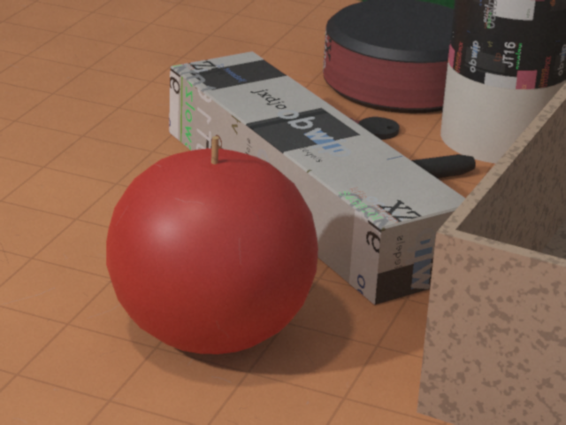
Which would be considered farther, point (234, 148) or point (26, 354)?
point (234, 148)

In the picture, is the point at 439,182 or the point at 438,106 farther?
the point at 438,106

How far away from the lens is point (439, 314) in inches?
20.25

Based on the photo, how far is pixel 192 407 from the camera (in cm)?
53.3

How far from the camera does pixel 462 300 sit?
508 millimetres

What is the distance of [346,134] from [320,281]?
7.7 cm

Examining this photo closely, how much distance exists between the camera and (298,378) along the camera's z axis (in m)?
0.552

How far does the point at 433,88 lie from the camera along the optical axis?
0.761m

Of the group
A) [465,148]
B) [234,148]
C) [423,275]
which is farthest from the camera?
[465,148]

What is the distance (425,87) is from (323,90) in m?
0.061

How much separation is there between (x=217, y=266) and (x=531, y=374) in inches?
4.55

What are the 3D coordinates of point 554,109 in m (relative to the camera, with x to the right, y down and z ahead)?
(0.110, -0.042, 0.597)

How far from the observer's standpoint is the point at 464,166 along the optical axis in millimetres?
703

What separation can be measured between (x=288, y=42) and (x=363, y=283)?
278 millimetres

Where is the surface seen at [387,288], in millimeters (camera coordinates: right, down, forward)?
(43, 31, 599)

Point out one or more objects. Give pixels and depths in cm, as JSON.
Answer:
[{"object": "can", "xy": [389, 54], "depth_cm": 75.4}, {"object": "plug", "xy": [447, 165], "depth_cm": 70.0}]

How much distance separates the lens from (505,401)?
517mm

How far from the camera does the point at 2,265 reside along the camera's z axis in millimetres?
615
